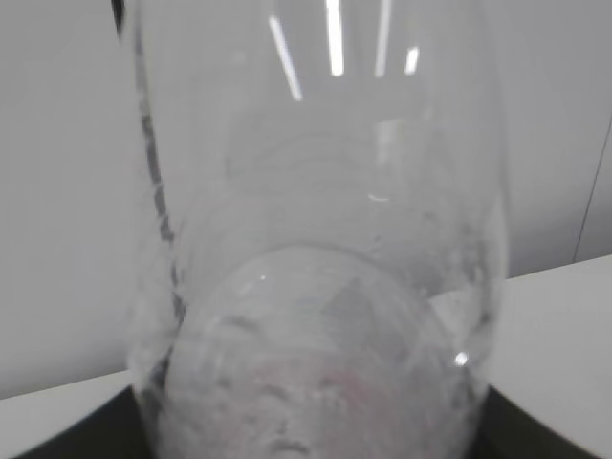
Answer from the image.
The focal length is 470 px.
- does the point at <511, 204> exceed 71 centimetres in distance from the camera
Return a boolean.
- false
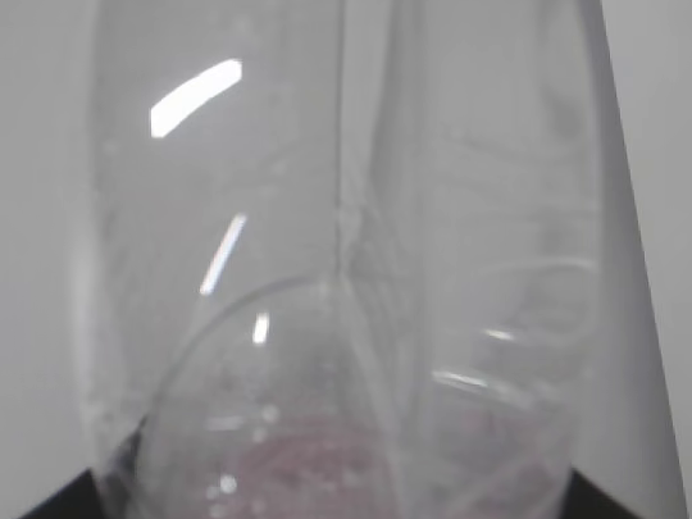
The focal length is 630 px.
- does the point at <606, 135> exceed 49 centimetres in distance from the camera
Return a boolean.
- false
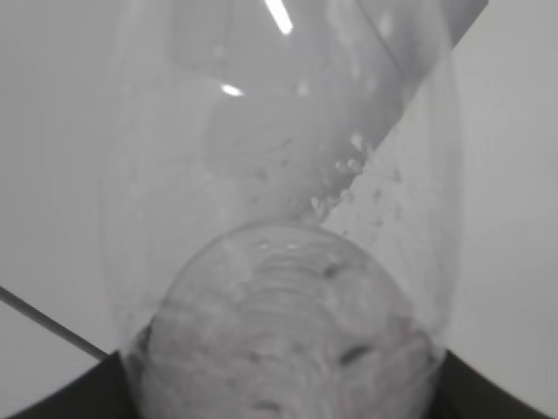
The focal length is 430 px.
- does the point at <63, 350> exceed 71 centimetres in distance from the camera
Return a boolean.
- false
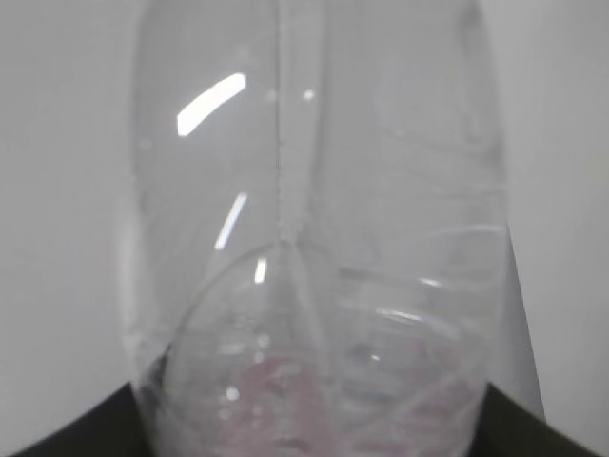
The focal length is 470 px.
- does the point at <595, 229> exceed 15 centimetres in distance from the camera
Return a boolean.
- true
